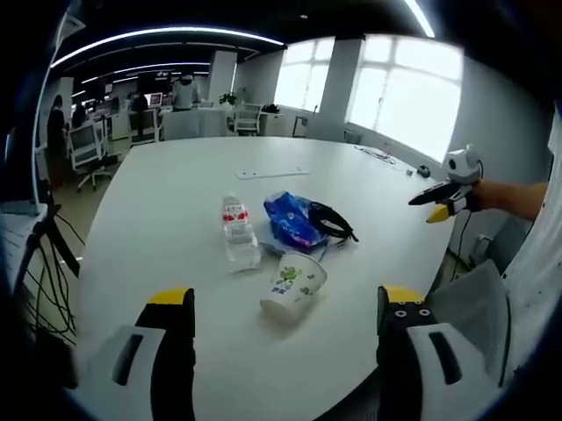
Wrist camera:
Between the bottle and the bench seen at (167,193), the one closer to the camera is the bottle.
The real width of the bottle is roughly 48 millimeters.
